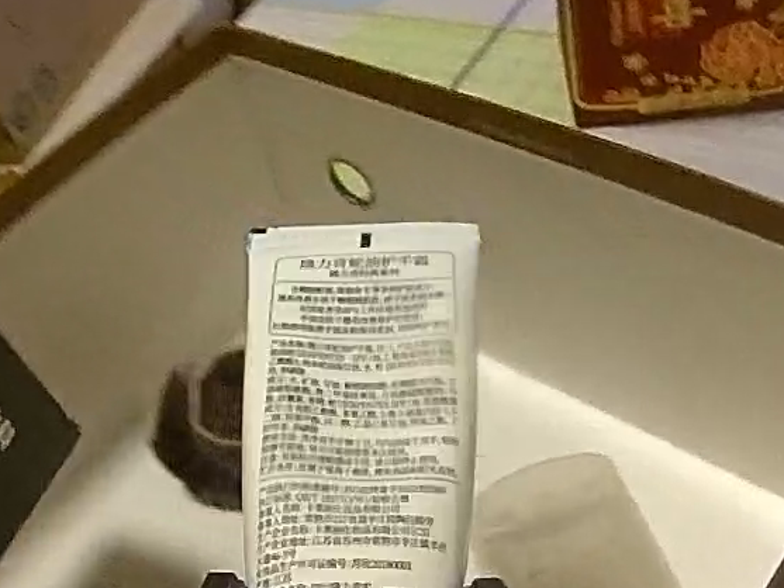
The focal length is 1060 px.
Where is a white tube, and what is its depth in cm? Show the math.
Position in the image: (356, 488)
Edges: (244, 554), (468, 559)
Span in the image = sqrt((468 - 244)^2 + (559 - 554)^2) = 224 px
Physical span: about 2.7 cm
Distance = focal length * physical span / span in the image = 1060 * 2.7 / 224 = 12.8 cm
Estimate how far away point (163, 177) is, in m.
0.335
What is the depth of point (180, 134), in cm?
33.3
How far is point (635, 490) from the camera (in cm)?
31.5
